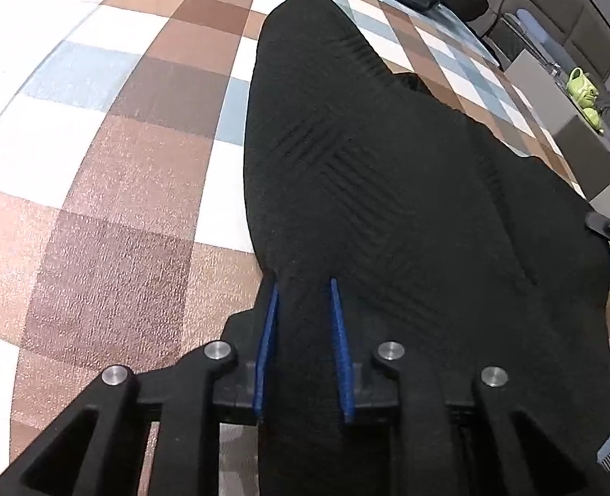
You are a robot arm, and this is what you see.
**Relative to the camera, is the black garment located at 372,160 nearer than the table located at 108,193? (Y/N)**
N

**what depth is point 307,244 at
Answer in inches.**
5.7

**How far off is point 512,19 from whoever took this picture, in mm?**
2036

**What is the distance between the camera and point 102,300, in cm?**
11.4

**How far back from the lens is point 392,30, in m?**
0.395

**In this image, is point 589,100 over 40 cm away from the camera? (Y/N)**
Y

